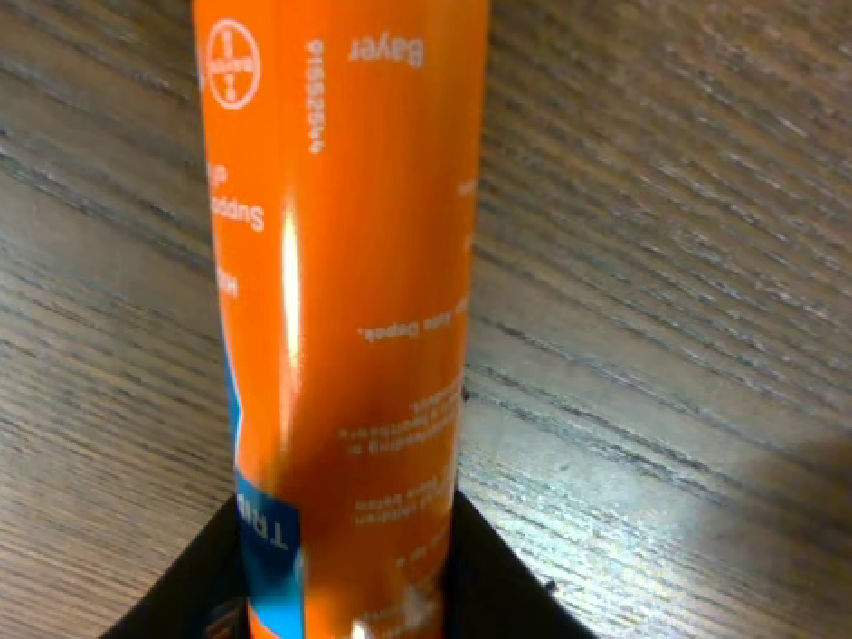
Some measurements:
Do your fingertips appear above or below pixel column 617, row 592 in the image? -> above
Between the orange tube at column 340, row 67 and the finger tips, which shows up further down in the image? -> the finger tips
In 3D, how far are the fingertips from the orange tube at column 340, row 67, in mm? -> 71
